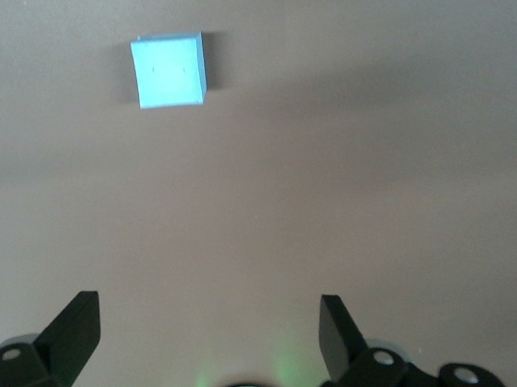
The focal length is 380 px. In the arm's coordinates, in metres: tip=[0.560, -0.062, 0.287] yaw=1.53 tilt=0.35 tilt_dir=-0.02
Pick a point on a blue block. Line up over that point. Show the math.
Blue block: pixel (169, 65)
Where the gripper would land: (221, 124)
Error right in the picture ≈ -0.044 m
Error up in the picture ≈ 0.074 m
Picture right, in the arm's axes = (cos(yaw), sin(yaw)) = (cos(1.53), sin(1.53)) = (0.041, 0.999)
Picture up, in the arm's axes = (-sin(yaw), cos(yaw)) = (-0.999, 0.041)
Move = error right * picture right + error up * picture up = -0.044 * (0.041, 0.999) + 0.074 * (-0.999, 0.041) = (-0.076, -0.041) m
New position = tip + move = (0.560, -0.062) + (-0.076, -0.041) = (0.484, -0.103) m
Distance to move = sqrt((-0.076)^2 + (-0.041)^2) = 0.086 m
Already lined up (within 0.02 m)? 0.086 >= 0.02, so no
